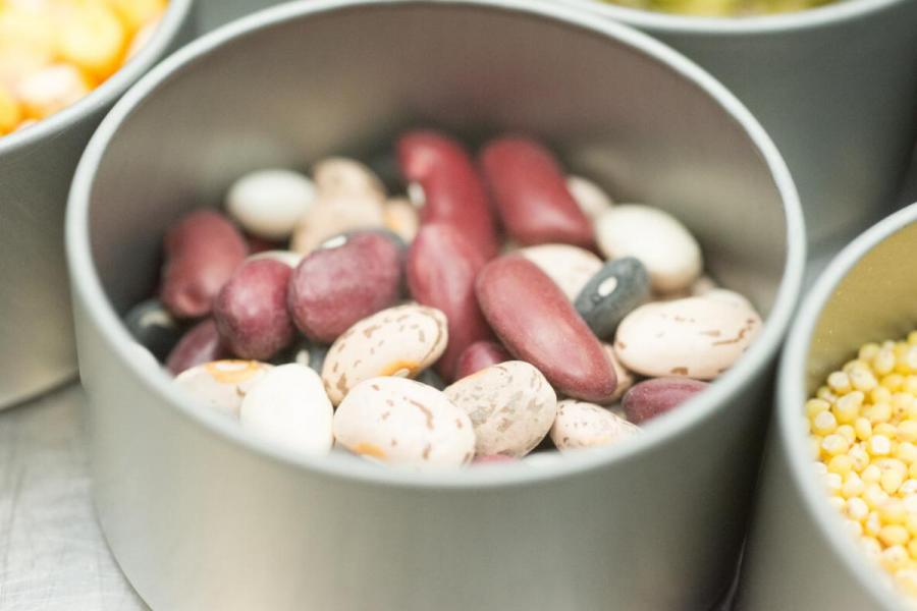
> From this vantage point, how far off is the pale bean with orange marking at 403,425? Tell me briefly.
The camera is 164mm from the pale bean with orange marking at 403,425.
> Grasp planning: width of the cream colored bean at 686,337? Tell me briefly.
The cream colored bean at 686,337: about 8mm.
> The red kidney bean at 448,286 — how wide is it in reality? Tell me briefly.
8mm wide.
